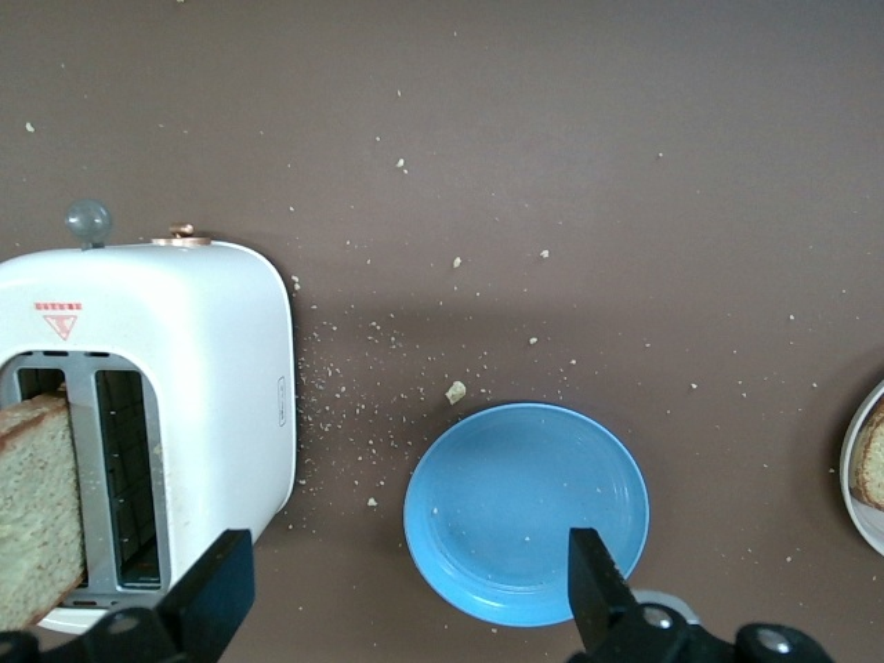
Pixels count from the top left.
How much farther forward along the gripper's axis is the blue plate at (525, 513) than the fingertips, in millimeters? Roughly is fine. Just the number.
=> 278
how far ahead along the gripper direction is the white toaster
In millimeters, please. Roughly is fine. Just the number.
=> 121
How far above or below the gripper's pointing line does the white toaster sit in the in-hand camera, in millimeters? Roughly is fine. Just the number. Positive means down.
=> -40
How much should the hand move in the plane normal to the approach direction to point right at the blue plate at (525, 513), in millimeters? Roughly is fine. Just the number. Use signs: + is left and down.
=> (-76, 111)
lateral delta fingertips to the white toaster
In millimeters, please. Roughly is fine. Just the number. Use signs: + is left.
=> 123
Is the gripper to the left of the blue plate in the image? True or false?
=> true
